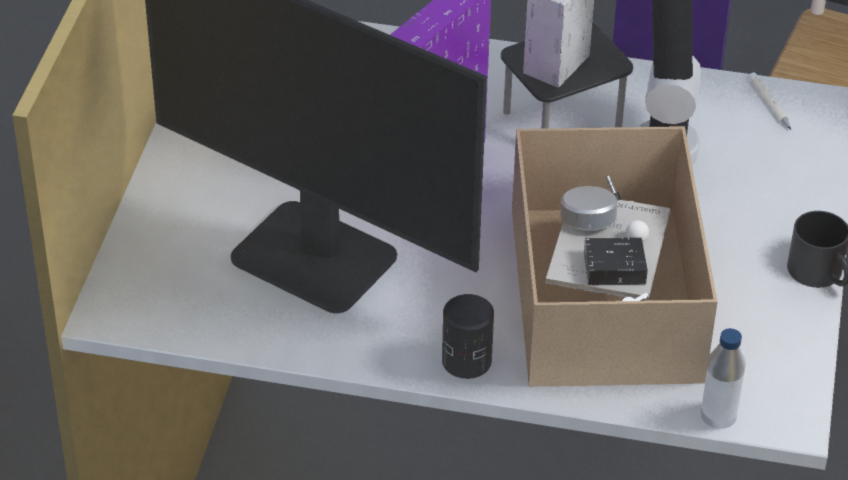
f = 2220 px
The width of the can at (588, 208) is 0.3 feet.
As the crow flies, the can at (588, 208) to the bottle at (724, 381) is 1.2 feet.
